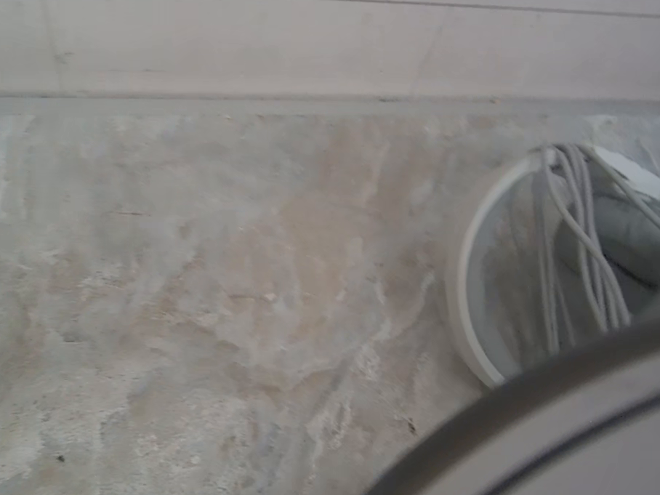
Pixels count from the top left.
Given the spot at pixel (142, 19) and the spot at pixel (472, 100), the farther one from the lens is the spot at pixel (472, 100).
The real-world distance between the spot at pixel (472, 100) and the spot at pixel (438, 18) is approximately 11.1 centimetres.
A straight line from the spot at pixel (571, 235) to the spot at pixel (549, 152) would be 5.4 centimetres long.
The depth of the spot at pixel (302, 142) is 44.3 centimetres.
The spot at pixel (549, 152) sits 36.5 centimetres from the camera.
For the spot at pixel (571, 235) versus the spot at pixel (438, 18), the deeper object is the spot at pixel (438, 18).
